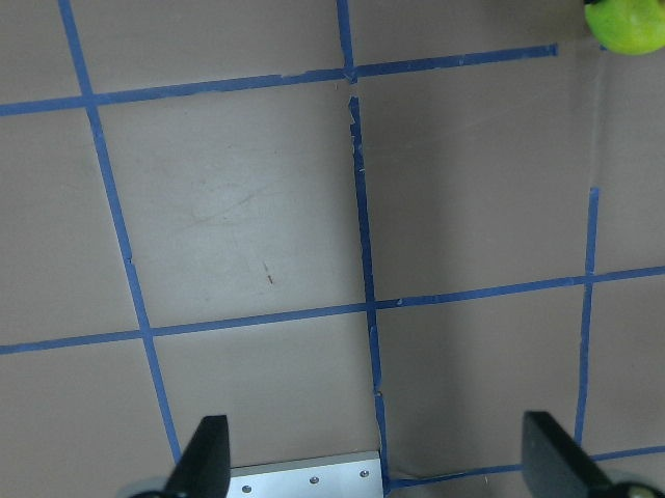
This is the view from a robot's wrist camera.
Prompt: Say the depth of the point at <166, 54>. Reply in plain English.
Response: Somewhere near 427 mm.

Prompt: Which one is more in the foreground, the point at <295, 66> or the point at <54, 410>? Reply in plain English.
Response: The point at <295, 66>, by the look of it.

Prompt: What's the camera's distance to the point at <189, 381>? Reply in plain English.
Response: About 533 mm from the camera.

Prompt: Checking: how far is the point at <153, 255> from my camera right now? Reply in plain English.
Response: Around 485 mm.

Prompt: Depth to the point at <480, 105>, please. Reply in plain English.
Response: Roughly 457 mm.

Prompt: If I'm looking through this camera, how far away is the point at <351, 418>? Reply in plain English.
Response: Looks like 562 mm.

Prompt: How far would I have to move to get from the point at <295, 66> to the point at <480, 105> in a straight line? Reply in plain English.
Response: Straight line: 177 mm.

